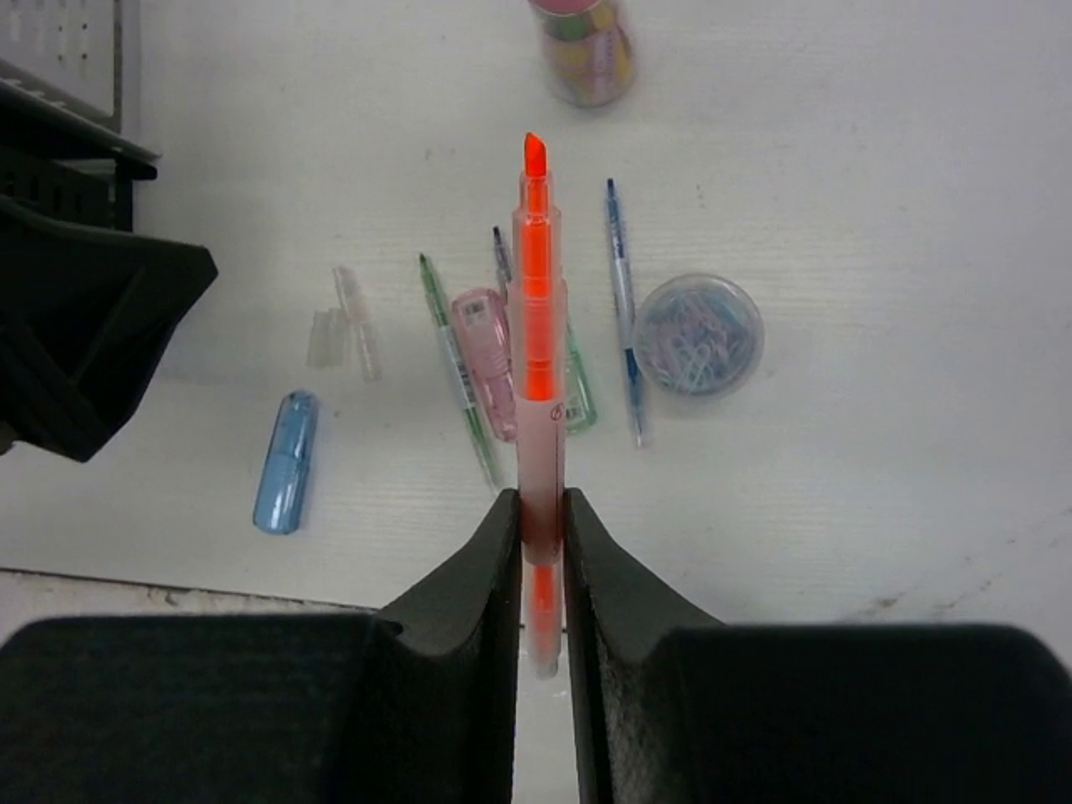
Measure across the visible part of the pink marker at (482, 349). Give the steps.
Physical size: about 8.4 cm
Endpoints: (474, 288), (496, 438)
Size in the image = sqrt((496 - 474)^2 + (438 - 288)^2) = 152 px
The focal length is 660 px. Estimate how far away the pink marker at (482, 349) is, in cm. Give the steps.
Depth = focal length * physical size / size in the image = 660 * 8.4 / 152 = 36.5 cm
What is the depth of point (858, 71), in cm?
33.7
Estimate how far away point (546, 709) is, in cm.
37.0
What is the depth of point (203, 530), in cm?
41.1
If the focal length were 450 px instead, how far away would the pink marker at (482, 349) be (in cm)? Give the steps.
Depth = focal length * physical size / size in the image = 450 * 8.4 / 152 = 24.9 cm
